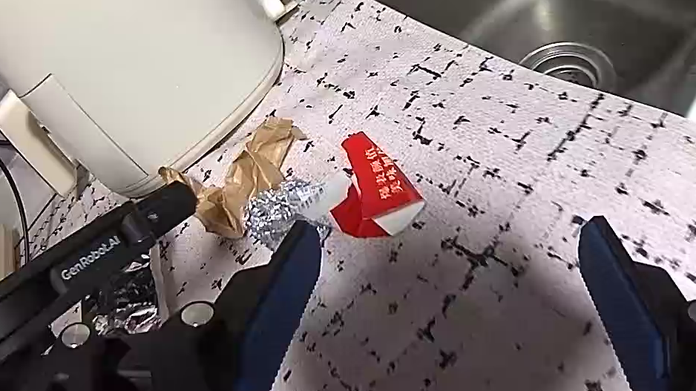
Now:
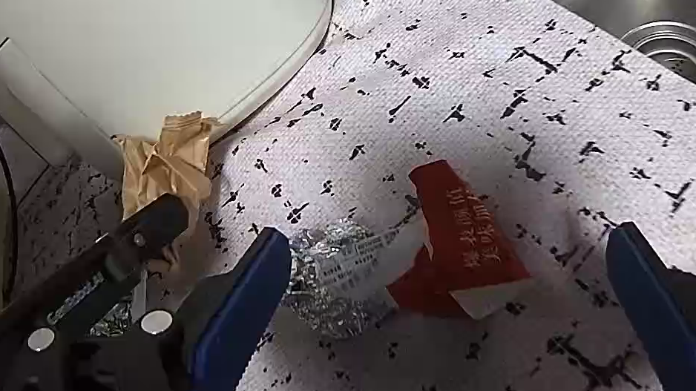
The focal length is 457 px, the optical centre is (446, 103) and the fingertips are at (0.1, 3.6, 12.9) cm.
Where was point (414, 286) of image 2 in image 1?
[348, 211]
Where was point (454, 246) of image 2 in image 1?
[373, 187]
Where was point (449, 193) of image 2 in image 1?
[367, 152]
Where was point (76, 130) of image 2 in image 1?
[100, 153]
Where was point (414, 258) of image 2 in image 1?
[346, 192]
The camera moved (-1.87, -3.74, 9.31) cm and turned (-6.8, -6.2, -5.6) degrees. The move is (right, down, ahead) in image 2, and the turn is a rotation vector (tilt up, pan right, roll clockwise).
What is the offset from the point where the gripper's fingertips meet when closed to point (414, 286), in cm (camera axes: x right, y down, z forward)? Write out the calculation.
Match in image 1: (348, 211)
Lens distortion: small
Without the rotation = (348, 211) rotated by (6.8, 6.2, 5.6) degrees = (393, 146)
Disparity in y = 146 - 286 = -140 px
Pixels from centre = 146 - 103 = 43 px
Depth = (focal length * move down - pixels from centre * move ahead) / disparity = (457 * (-3.74) - 43 * 9.31) / (-140) = (-1709.18 - 400.33) / (-140) = -2109.51 / (-140) = 15.1 cm
Right of the camera ~ -1.1 cm
Down from the camera ~ 6.4 cm
From the fingertips = (right, down, depth) - fingertips = (-1.1, 6.4, 15.1) - (0.1, 3.6, 12.9) = (-1.2, 2.8, 2.2) cm
Between the fingers? no
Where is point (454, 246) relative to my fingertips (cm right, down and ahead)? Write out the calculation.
Match in image 1: (373, 187)
Lens distortion: small
Without the rotation = (373, 187) rotated by (6.8, 6.2, 5.6) degrees = (419, 126)
Disparity in y = 126 - 246 = -120 px
Pixels from centre = 126 - 103 = 23 px
Depth = (focal length * move down - pixels from centre * move ahead) / disparity = (457 * (-3.74) - 23 * 9.31) / (-120) = (-1709.18 - 214.13) / (-120) = -1923.31 / (-120) = 16.0 cm
Right of the camera ~ 0.3 cm
Down from the camera ~ 5.2 cm
From the fingertips = (right, down, depth) - fingertips = (0.3, 5.2, 16.0) - (0.1, 3.6, 12.9) = (0.2, 1.6, 3.1) cm
Between the fingers? no
